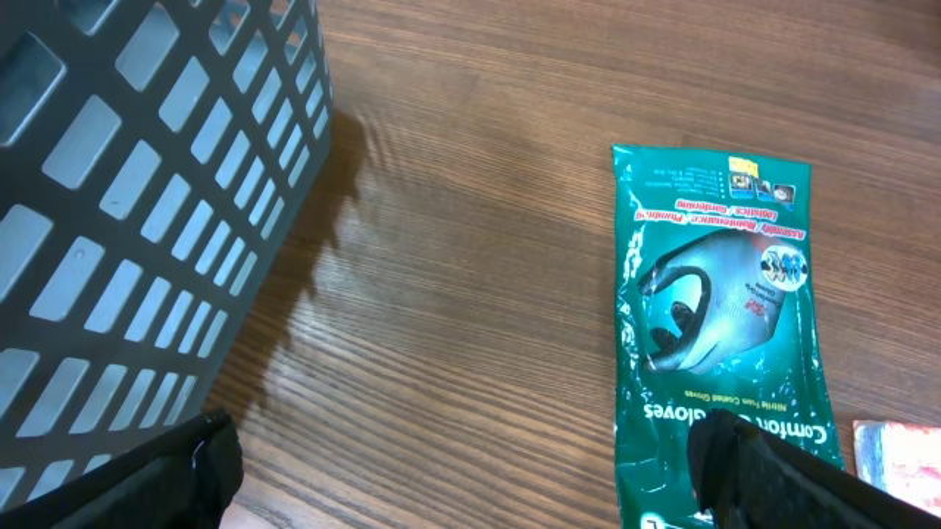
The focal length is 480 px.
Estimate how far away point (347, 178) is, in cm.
34.5
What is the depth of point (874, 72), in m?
0.385
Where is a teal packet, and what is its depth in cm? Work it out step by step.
Pixel: (713, 303)
Edge pixels: (618, 337), (815, 331)
Apparent span = √((815 − 618)² + (337 − 331)²) = 197 px
Actual span ≈ 12.4 cm
Distance from the camera = focal length × actual span ÷ apparent span = 480 × 12.4 ÷ 197 = 30.2 cm
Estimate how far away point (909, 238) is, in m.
0.337
